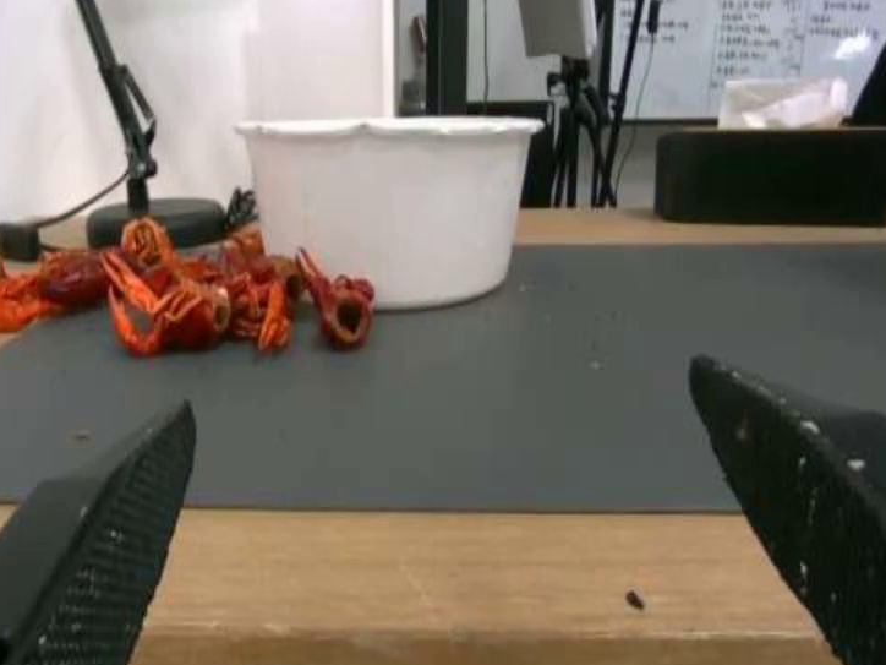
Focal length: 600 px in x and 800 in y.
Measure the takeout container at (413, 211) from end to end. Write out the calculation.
True size ≈ 17.8 cm
Endpoints: (260, 216), (516, 209)
Size in the image = sqrt((516 - 260)^2 + (216 - 209)^2) = 256 px
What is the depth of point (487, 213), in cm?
39.6
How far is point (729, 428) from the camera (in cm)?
10.7
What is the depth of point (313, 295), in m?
0.374
